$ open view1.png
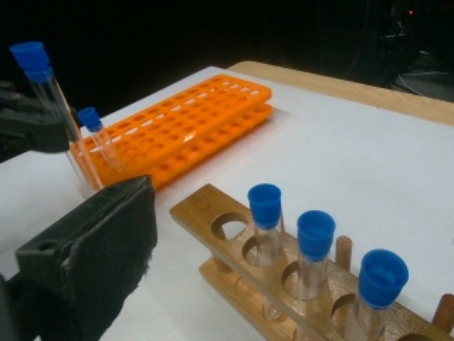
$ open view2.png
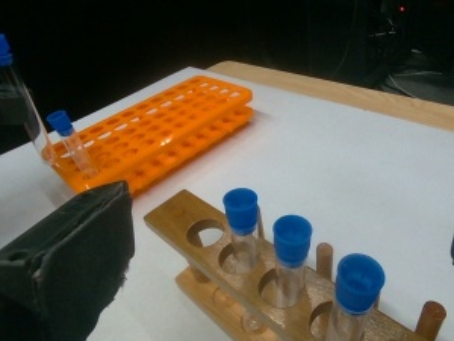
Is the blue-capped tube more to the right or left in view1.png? Right
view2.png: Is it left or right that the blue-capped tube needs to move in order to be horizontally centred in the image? Left
